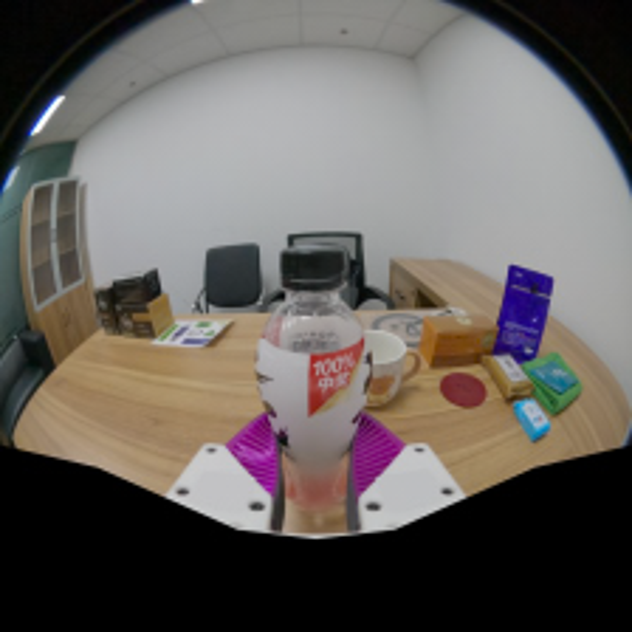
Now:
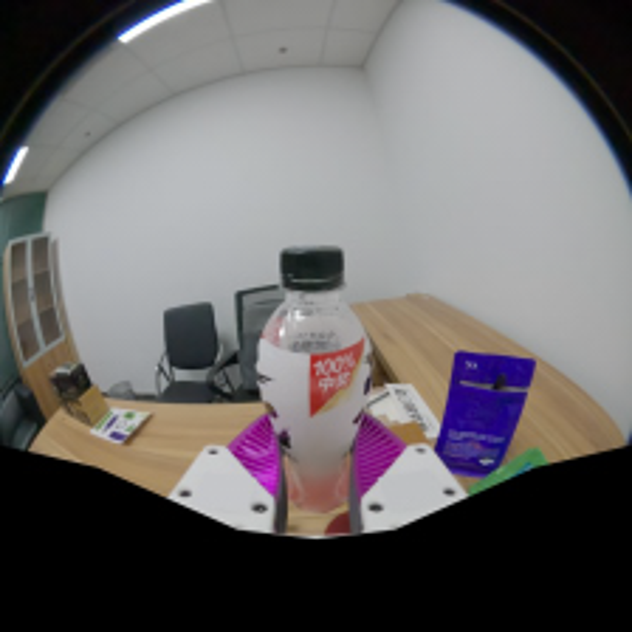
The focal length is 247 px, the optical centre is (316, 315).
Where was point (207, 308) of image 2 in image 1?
[253, 249]
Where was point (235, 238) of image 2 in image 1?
[285, 189]
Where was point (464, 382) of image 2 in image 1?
[514, 286]
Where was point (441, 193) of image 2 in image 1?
[478, 177]
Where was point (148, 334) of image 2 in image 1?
[181, 274]
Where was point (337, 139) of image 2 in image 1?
[387, 116]
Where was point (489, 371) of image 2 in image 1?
[528, 280]
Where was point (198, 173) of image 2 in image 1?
[254, 126]
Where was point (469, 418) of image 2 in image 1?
[516, 315]
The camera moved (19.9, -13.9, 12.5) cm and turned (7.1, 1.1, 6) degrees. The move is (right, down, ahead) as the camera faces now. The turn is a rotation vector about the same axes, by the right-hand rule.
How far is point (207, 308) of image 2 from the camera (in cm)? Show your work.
Match in image 1: (253, 249)
Lens distortion: too large to triangulate
Depth by eye ≈ 132.6 cm
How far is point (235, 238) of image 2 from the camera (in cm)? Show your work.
Match in image 1: (285, 189)
Lens distortion: too large to triangulate
Depth by eye ≈ 144.5 cm
